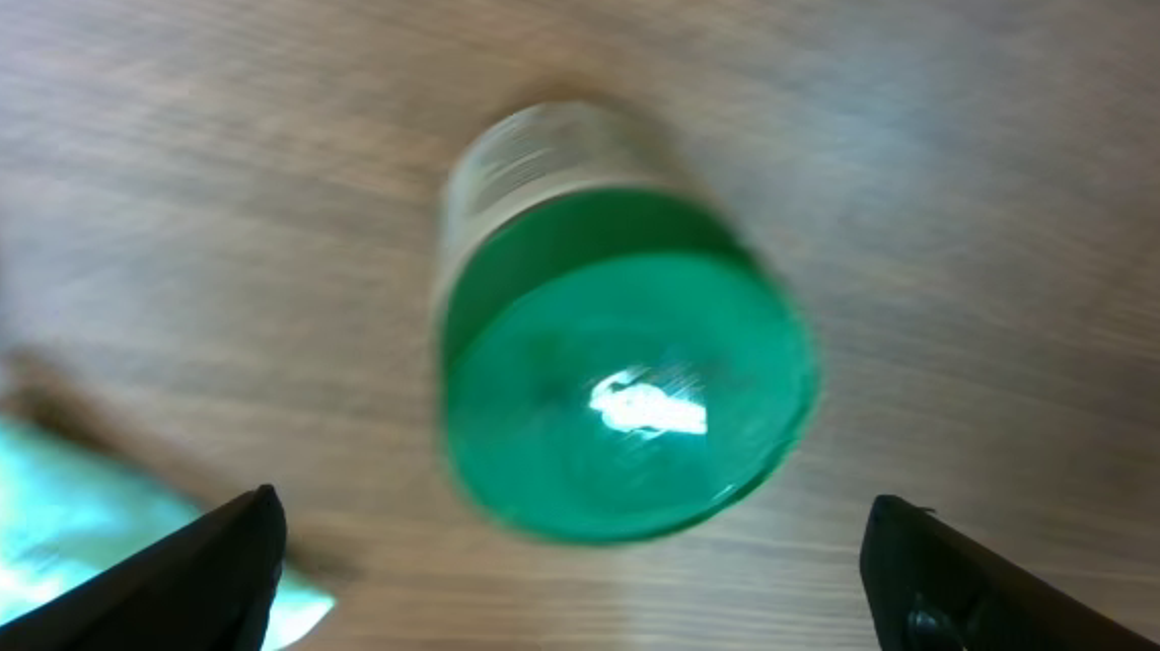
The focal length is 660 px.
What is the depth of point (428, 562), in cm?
25.1
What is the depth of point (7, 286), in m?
0.170
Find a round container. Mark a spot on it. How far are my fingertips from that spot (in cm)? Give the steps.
Where the fingertips would meet: at (570, 525), depth ≈ 9.5 cm
Round container: at (629, 366), depth ≈ 10.6 cm
Forward = object depth - fingertip depth = 10.6 - 9.5 = 1.1 cm
Right of the fingertips ≈ 0.9 cm
Down from the fingertips ≈ -2.2 cm
Total distance = √(forward² + right² + down²) = √(1.1² + 0.9² + (-2.2)²) = 2.6 cm
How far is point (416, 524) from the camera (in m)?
0.239
